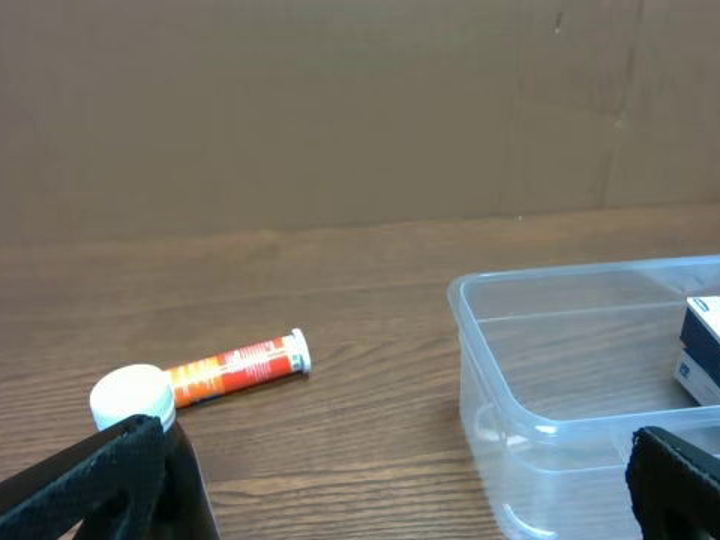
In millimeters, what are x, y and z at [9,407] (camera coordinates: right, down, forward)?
(-249, 98, 362)

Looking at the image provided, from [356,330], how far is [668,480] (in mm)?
350

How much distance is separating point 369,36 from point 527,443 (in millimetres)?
461

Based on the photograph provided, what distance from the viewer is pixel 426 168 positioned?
23.50 inches

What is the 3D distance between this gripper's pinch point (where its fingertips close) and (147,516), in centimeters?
4.7

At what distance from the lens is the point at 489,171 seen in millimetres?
605

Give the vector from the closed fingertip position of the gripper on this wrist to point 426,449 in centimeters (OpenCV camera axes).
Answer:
(3.7, 8.0, 21.1)

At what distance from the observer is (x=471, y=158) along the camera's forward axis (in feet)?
1.95

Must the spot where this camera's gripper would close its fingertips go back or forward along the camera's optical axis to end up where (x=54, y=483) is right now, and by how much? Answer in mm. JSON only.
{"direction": "back", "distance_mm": 25}

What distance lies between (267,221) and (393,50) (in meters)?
0.25

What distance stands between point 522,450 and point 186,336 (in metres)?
0.31

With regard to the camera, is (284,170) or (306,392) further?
(284,170)

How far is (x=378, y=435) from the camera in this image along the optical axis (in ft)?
1.04

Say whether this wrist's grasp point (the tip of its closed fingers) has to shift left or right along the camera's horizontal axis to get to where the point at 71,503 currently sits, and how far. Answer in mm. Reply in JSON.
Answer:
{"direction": "left", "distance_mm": 47}

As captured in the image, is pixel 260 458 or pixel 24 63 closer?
pixel 260 458

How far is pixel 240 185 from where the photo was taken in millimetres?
590

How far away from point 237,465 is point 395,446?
0.10 metres

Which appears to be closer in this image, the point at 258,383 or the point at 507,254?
the point at 258,383

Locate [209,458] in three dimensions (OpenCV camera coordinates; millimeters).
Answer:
(-94, 118, 311)

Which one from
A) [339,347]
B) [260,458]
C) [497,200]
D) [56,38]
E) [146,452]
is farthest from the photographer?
[497,200]

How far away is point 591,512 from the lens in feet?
0.74

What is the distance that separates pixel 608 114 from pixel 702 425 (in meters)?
0.49

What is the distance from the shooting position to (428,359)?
385mm

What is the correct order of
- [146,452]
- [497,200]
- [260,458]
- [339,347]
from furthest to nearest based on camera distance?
[497,200], [339,347], [260,458], [146,452]

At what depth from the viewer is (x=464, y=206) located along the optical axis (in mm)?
624

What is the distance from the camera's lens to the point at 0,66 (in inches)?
20.23

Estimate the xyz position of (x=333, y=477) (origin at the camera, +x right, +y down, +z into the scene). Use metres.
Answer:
(-0.015, 0.124, 0.292)
